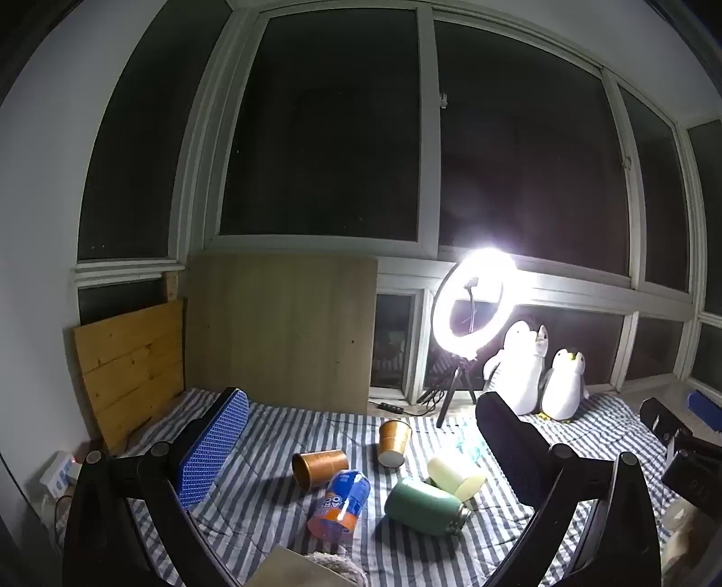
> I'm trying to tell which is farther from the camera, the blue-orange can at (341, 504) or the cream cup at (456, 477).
the cream cup
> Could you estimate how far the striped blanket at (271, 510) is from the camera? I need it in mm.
345mm
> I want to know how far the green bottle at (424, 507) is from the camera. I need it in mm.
320mm
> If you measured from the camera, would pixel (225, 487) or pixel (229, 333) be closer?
pixel (225, 487)
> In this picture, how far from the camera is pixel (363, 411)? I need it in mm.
684mm
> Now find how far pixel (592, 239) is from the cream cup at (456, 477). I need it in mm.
914mm
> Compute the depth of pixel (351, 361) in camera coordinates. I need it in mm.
694mm
